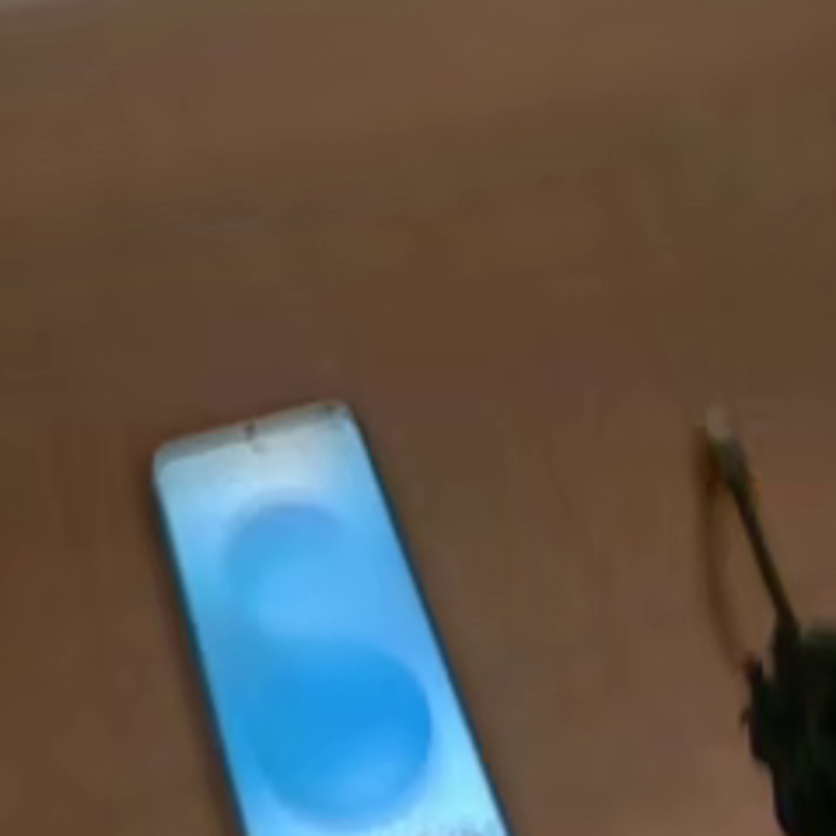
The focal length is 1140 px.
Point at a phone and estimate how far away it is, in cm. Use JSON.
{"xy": [355, 767], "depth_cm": 34.0}
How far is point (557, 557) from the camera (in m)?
0.38
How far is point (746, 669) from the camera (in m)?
0.36
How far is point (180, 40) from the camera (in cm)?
52.1
